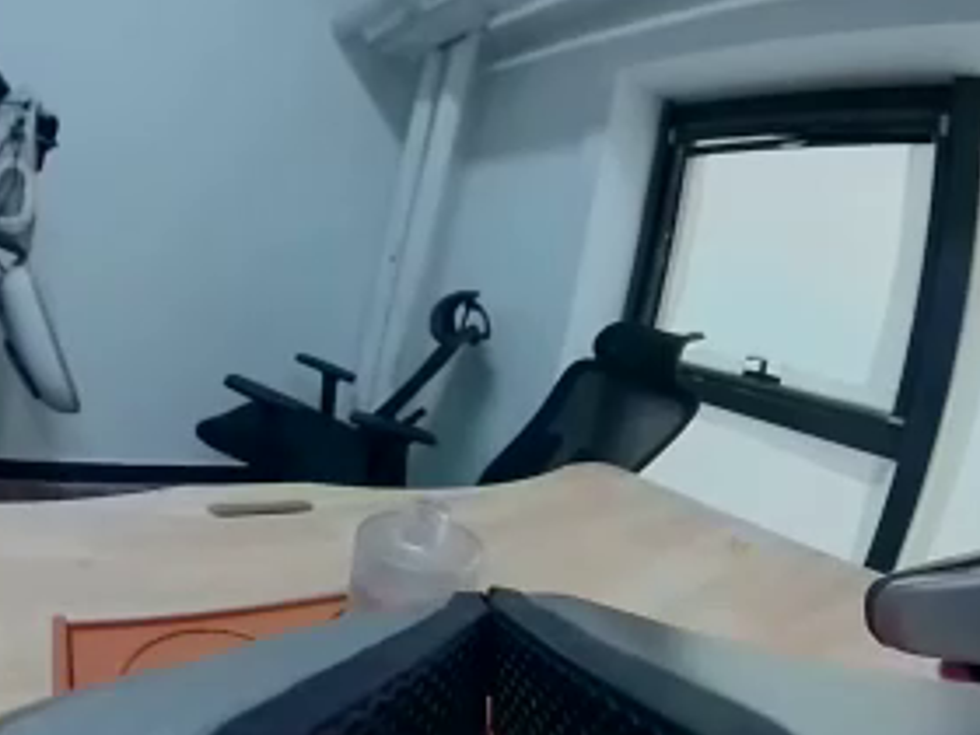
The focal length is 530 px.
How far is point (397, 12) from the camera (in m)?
1.91
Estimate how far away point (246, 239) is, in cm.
192.1
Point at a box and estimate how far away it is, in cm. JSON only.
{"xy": [173, 649], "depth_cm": 22.0}
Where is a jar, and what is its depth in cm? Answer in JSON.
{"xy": [418, 558], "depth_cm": 23.8}
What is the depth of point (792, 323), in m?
1.33
